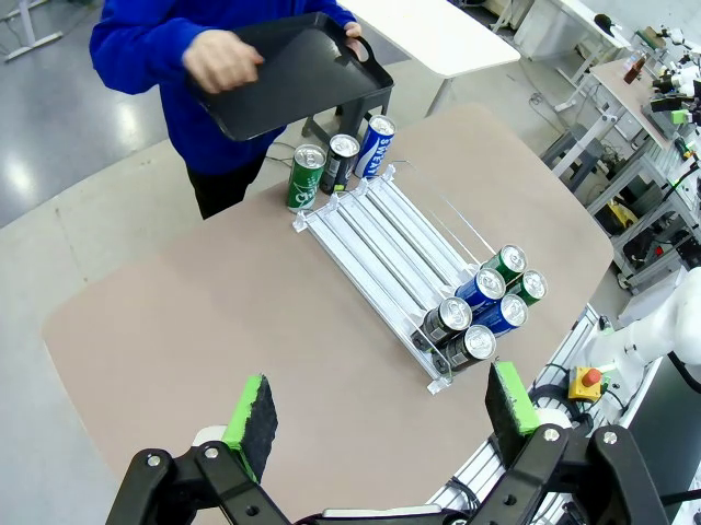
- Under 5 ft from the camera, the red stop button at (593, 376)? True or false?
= true
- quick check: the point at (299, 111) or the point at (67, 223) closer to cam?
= point at (299, 111)
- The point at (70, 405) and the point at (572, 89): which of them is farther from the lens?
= point at (572, 89)
